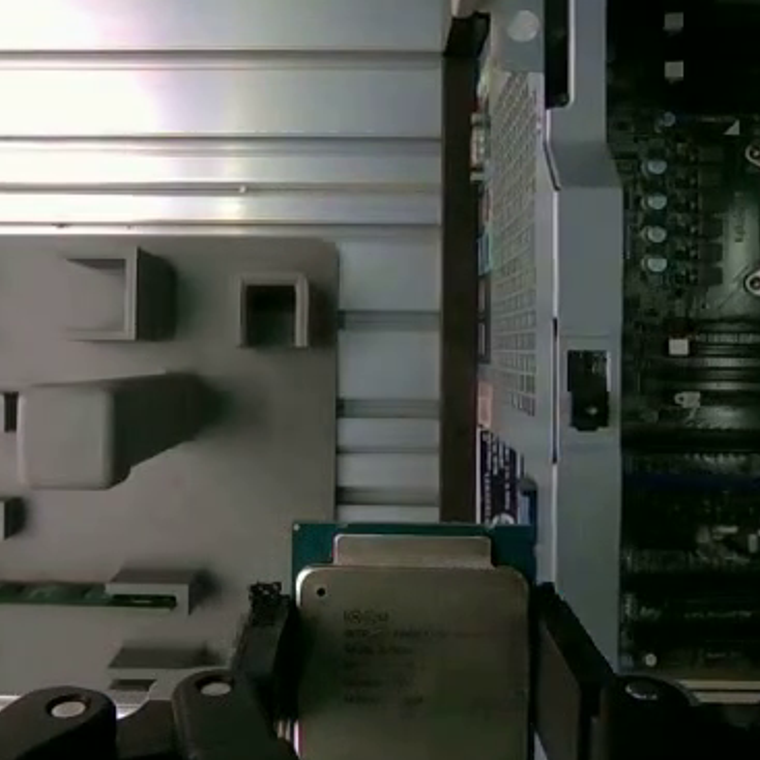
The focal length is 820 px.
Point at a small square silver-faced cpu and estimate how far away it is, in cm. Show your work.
Location: (417, 626)
Opposite edges: (305, 667), (529, 667)
Apparent size = 529 − 305 = 224 px
Real size ≈ 4.0 cm
Distance = focal length × real size / apparent size = 820 × 4.0 / 224 = 14.6 cm
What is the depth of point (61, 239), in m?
0.370
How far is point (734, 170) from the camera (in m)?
0.348
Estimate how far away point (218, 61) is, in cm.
37.5
